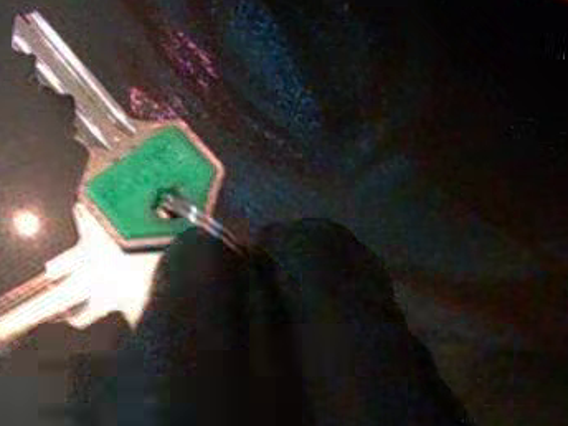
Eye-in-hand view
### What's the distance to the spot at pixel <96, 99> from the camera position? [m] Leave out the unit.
0.120

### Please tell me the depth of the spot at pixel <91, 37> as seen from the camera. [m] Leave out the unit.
0.125

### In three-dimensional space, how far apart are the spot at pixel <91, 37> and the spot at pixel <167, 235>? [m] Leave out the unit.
0.044

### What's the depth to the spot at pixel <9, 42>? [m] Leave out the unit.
0.122

